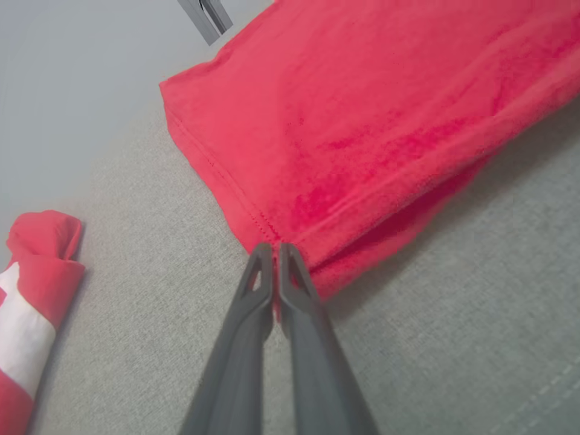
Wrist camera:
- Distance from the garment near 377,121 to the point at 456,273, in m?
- approximately 0.085 metres
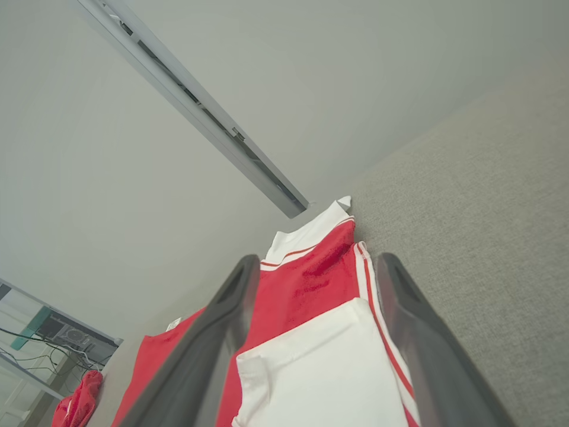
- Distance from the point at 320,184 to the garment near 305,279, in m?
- approximately 0.494 metres
